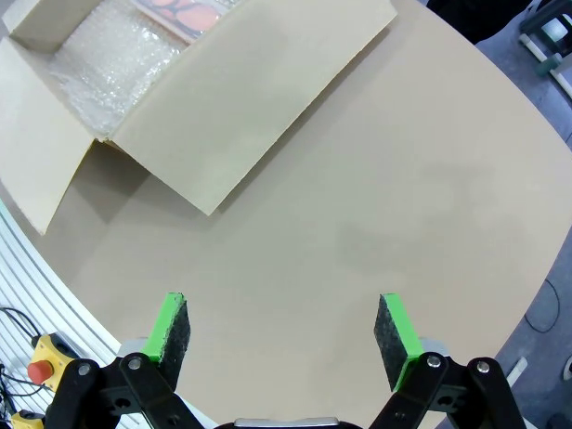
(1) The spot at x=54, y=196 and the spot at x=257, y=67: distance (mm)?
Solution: 234
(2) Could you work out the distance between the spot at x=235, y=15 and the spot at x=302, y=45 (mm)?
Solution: 76
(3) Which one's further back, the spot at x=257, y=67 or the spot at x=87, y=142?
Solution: spot at x=257, y=67
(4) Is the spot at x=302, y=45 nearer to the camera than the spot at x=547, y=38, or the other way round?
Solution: spot at x=302, y=45
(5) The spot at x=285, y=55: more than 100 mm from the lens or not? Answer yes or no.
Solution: yes
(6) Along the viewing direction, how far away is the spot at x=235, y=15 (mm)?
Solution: 277
